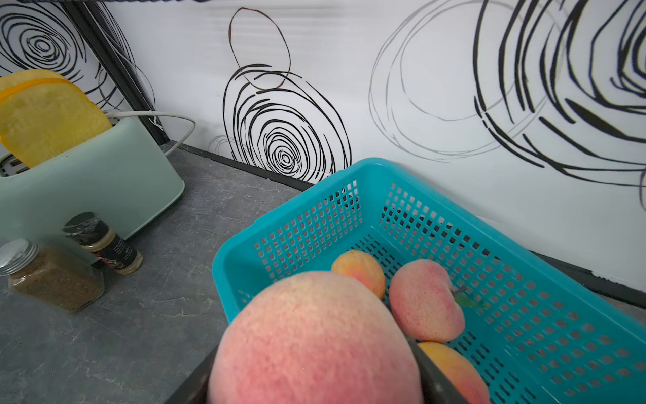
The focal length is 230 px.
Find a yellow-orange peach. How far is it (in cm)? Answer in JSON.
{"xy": [355, 264], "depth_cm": 26.9}
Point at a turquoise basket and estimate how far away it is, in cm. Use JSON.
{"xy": [550, 345], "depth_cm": 21.9}
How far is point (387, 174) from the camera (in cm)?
32.0
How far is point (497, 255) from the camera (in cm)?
23.3
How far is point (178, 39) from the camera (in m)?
0.445
